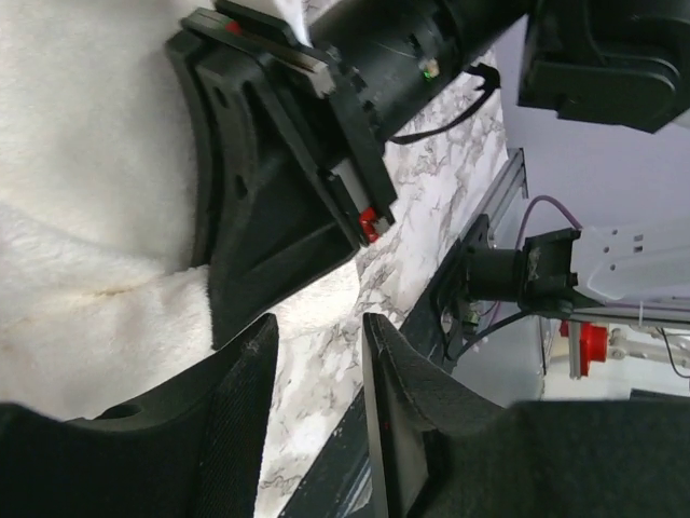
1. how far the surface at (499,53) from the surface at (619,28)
56.1 centimeters.
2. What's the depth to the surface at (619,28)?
17.0 centimeters.
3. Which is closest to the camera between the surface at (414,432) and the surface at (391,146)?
The surface at (414,432).
